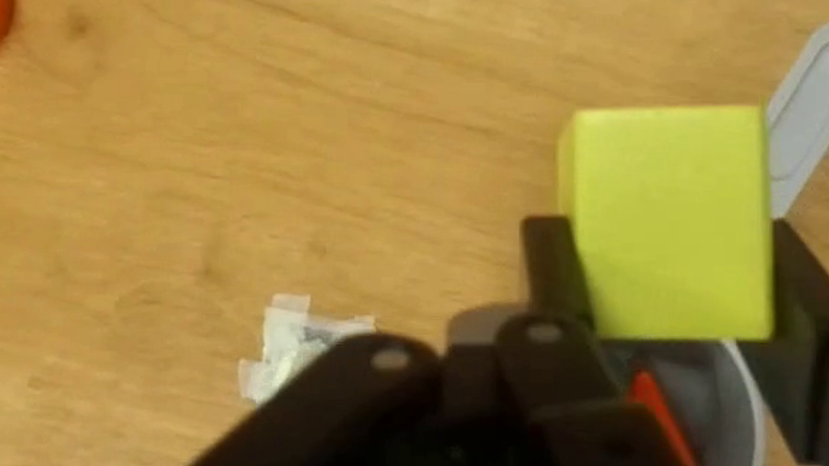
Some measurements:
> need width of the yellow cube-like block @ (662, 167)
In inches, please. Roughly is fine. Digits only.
1
